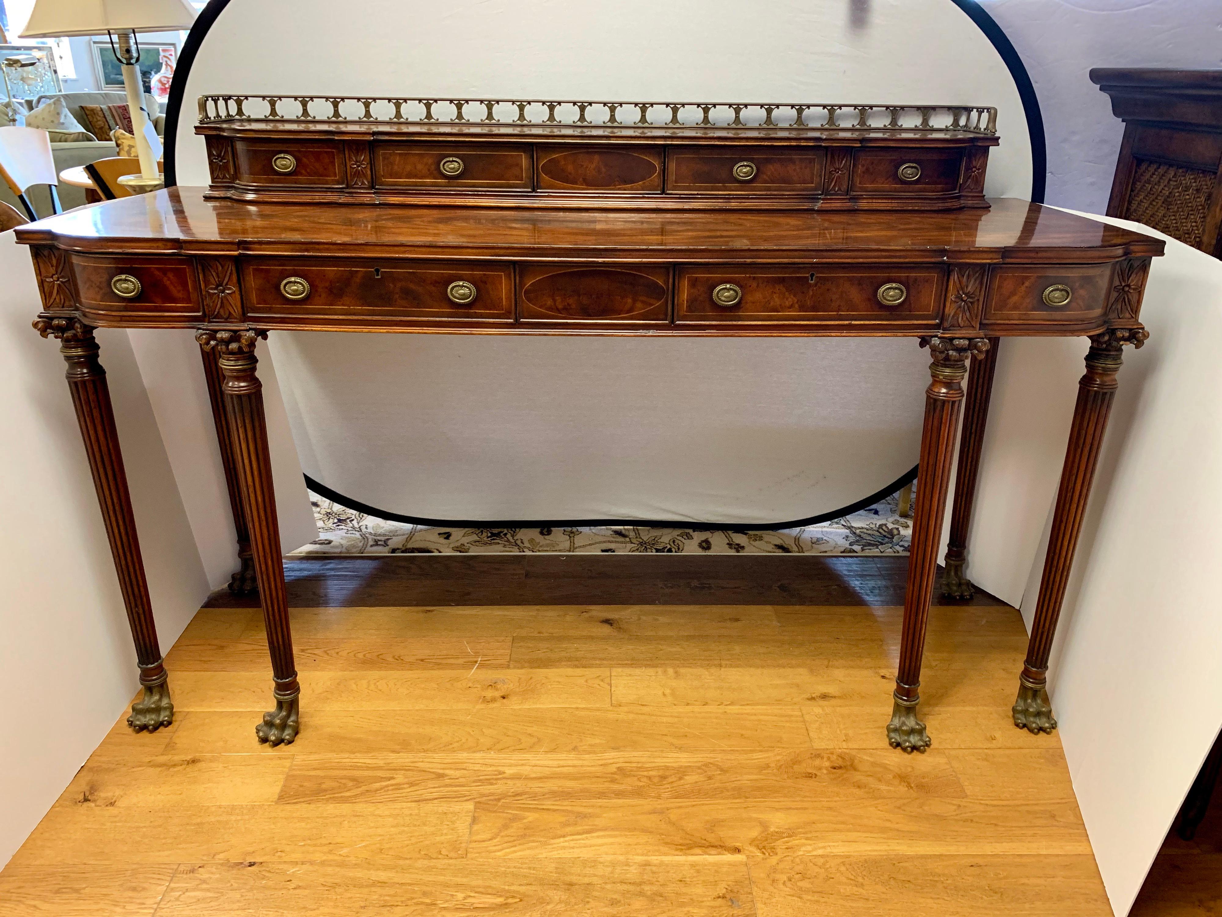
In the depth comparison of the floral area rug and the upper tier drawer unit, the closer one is the upper tier drawer unit.
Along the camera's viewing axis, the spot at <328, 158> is 220 centimetres out.
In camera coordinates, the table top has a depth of 196 centimetres.
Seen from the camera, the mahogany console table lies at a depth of 187 centimetres.
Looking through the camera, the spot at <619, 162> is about 221 centimetres away.
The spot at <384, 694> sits 229 centimetres from the camera.
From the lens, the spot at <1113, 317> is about 192 centimetres away.
